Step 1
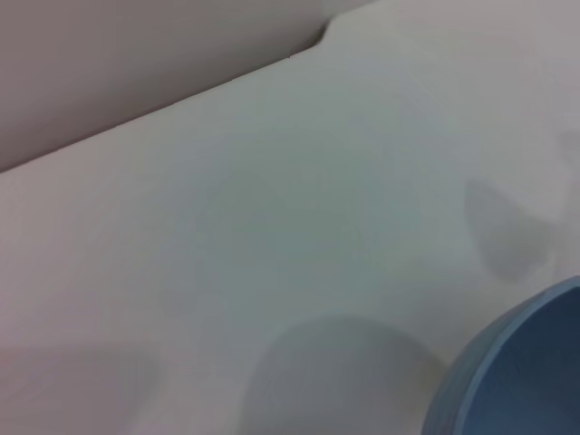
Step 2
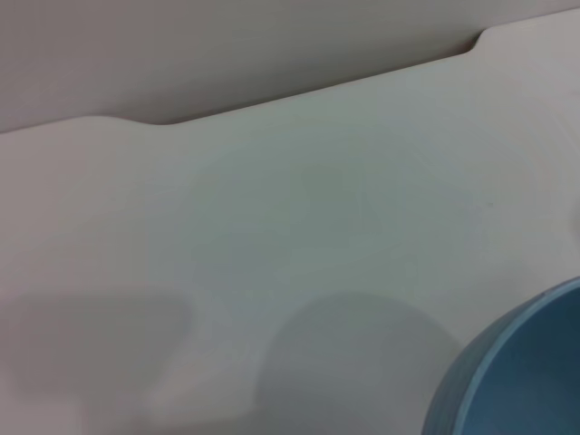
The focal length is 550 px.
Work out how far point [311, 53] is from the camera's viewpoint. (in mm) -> 451
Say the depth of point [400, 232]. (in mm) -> 380
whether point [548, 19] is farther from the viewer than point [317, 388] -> yes
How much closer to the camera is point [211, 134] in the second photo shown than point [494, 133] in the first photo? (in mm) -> 80
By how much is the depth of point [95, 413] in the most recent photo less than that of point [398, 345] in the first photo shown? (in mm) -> 50
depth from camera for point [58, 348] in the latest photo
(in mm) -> 300
